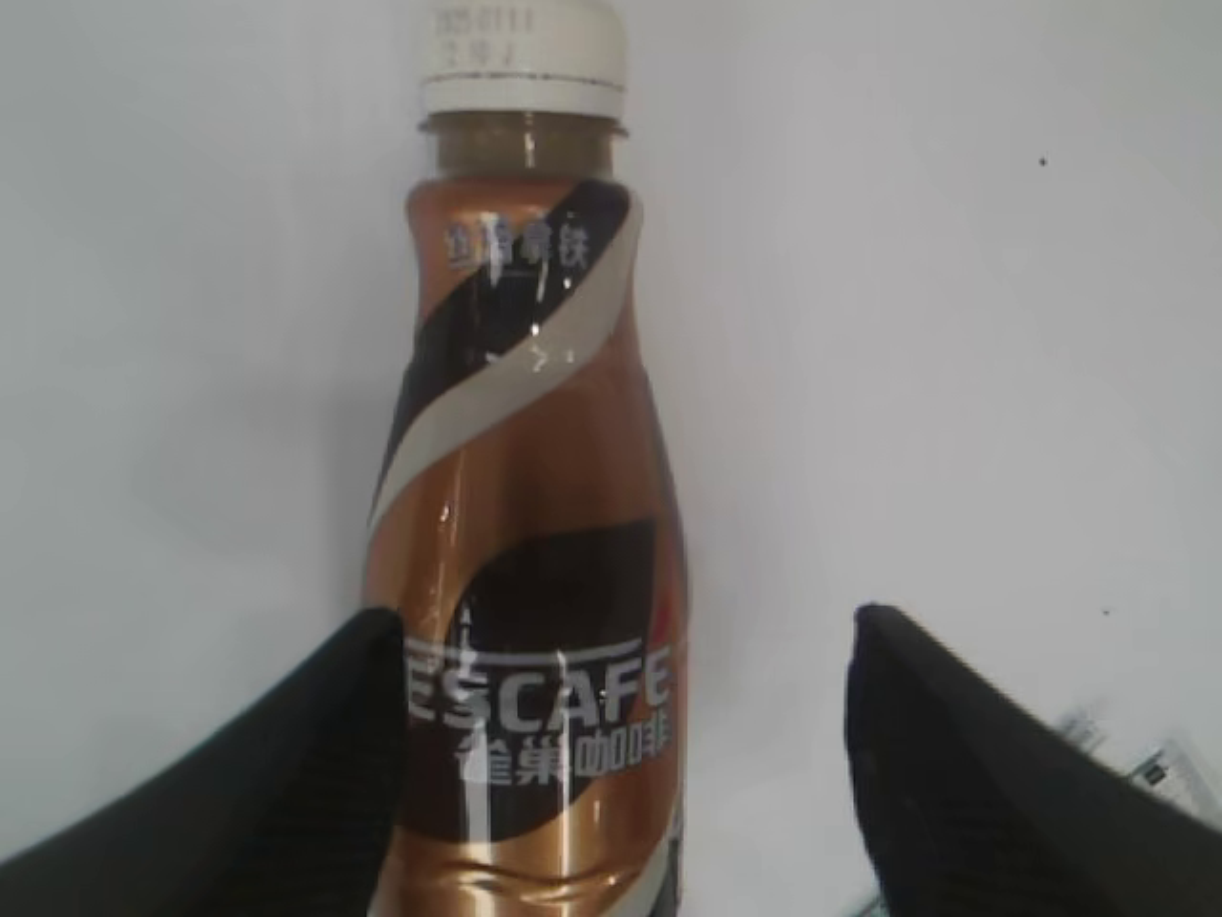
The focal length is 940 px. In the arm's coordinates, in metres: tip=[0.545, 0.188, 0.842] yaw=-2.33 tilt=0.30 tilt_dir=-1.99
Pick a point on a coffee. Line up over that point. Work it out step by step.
Coffee: pixel (526, 574)
Going straight down, the gripper lands at: (584, 598)
Offset right in the image ≈ -0.009 m
Offset up in the image ≈ 0.004 m
Image right, in the arm's axes = (cos(yaw), sin(yaw)) = (cos(-2.33), sin(-2.33)) = (-0.688, -0.725)
Image up, in the arm's axes = (-sin(yaw), cos(yaw)) = (0.725, -0.688)
Move = offset right × image right + offset up × image up = -0.009 × (-0.688, -0.725) + 0.004 × (0.725, -0.688) = (0.009, 0.004) m
Target = tip + move = (0.545, 0.188) + (0.009, 0.004) = (0.554, 0.192) m
Distance to move = √(0.009² + 0.004²) = 0.010 m
Already lined up (within 0.02 m)? 0.010 < 0.02, so yes
